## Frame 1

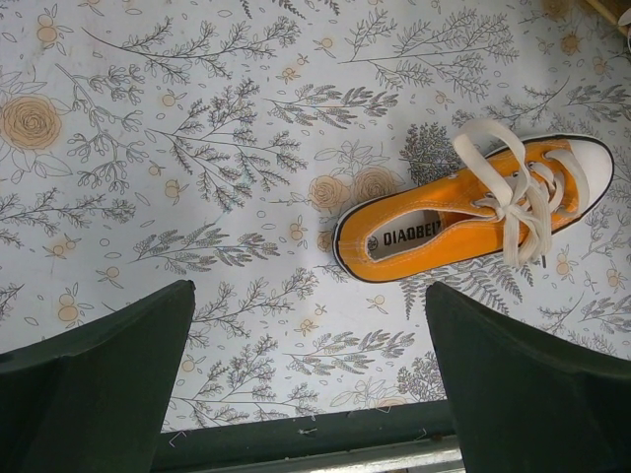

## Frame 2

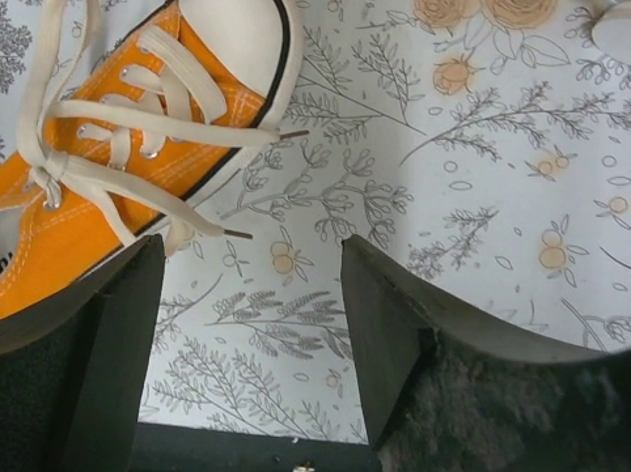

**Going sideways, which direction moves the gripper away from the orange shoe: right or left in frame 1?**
left

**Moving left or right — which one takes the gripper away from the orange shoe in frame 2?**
right

